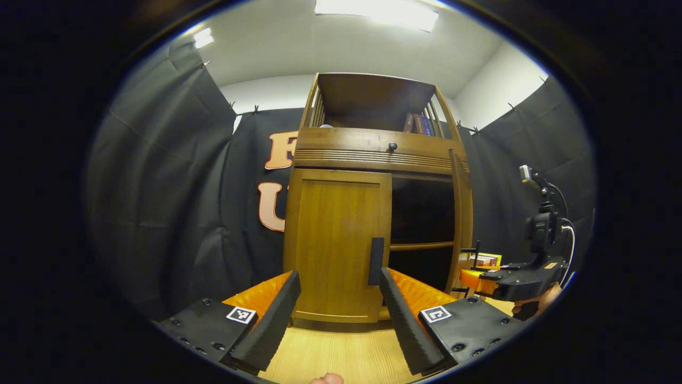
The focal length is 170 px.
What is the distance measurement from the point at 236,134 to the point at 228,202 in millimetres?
603

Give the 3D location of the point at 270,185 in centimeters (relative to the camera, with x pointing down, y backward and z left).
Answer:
(-6.8, -98.8, 43.1)

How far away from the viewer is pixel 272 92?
5.423 ft

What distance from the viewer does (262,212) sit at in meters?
0.97

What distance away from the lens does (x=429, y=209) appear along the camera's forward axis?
669 mm

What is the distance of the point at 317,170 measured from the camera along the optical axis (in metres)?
0.47

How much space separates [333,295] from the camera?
404 millimetres

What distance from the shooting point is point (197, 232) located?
709 millimetres

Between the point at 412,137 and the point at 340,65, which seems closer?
the point at 412,137

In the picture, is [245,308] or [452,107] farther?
[452,107]

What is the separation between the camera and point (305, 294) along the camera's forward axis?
0.41m

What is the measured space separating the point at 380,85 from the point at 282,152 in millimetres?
741

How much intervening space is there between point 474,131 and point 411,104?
917 millimetres

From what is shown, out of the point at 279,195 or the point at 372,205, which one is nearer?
the point at 372,205

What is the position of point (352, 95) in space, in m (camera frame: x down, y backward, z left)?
(-0.603, -0.762, -0.065)

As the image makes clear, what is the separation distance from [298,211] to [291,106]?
3.807ft

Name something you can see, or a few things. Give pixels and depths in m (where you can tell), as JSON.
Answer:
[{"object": "shoe cabinet", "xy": [373, 154], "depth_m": 0.474}, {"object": "pale wooden table", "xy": [330, 358]}]

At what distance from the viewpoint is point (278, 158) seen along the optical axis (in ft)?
3.33
